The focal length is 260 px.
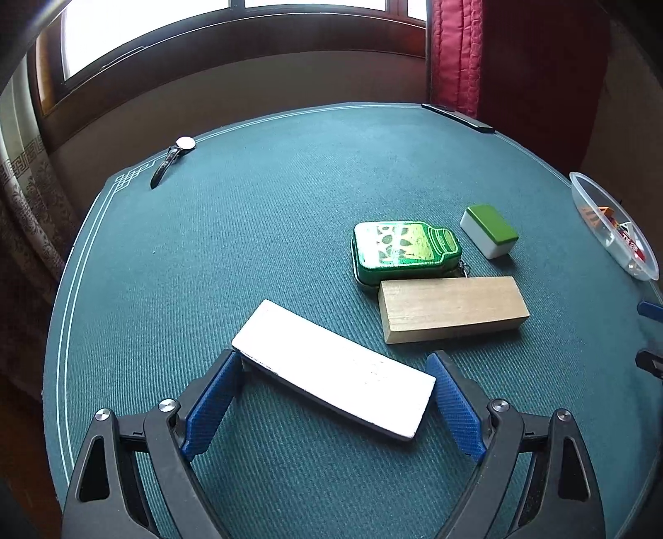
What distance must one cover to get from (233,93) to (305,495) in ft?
2.169

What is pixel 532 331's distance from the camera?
12.7 cm

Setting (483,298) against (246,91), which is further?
(246,91)

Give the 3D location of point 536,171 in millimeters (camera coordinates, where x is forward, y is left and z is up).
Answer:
(293, -338, 183)

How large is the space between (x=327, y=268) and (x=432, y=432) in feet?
0.365

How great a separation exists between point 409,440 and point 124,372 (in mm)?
163

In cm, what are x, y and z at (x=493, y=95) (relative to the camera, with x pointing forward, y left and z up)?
(40.9, -39.6, 45.8)

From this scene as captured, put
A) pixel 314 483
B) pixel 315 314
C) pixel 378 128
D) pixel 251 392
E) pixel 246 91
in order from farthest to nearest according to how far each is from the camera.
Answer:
pixel 246 91 → pixel 378 128 → pixel 315 314 → pixel 251 392 → pixel 314 483

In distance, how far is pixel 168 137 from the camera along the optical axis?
0.428m

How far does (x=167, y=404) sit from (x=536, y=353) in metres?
0.192

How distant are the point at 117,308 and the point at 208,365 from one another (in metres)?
0.099

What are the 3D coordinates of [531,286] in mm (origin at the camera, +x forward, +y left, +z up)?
(149, -148, -3)

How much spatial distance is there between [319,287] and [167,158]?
0.288 meters

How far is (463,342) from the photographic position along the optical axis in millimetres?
126

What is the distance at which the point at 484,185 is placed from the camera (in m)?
0.230

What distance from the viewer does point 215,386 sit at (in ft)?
0.283

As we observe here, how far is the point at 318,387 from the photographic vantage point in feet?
0.326

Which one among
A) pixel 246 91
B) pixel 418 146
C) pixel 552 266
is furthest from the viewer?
pixel 246 91

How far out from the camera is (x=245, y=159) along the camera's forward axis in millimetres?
260

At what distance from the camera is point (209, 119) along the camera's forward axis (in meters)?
0.451

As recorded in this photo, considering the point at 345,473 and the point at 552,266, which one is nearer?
the point at 345,473

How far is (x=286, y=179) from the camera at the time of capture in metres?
0.225

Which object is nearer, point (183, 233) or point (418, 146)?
point (183, 233)

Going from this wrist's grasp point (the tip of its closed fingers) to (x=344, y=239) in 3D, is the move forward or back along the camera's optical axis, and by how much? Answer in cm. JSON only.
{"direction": "forward", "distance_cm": 4.4}

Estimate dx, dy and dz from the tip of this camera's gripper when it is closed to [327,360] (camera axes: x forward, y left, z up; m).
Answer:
(-0.025, 0.002, 0.001)

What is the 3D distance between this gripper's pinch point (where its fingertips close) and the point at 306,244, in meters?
0.075

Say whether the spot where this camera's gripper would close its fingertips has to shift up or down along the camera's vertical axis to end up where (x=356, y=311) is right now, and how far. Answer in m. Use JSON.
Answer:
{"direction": "up", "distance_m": 0.019}
